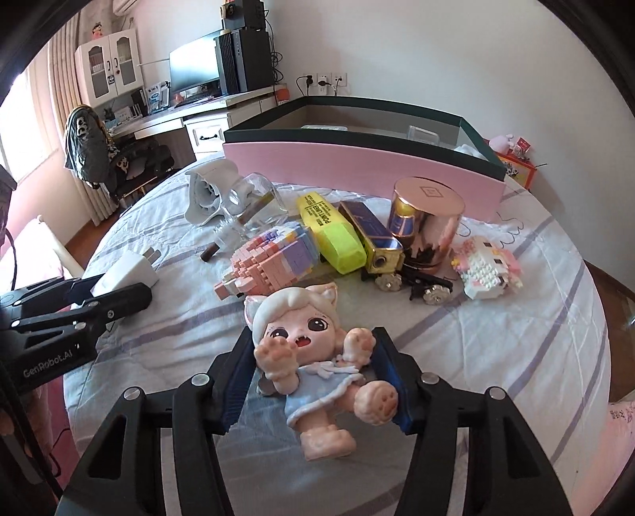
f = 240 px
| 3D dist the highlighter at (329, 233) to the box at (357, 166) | 0.097 m |
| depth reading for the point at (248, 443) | 0.085 m |
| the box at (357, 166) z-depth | 0.196 m |
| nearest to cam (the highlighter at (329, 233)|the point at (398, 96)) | The highlighter at (329, 233) |
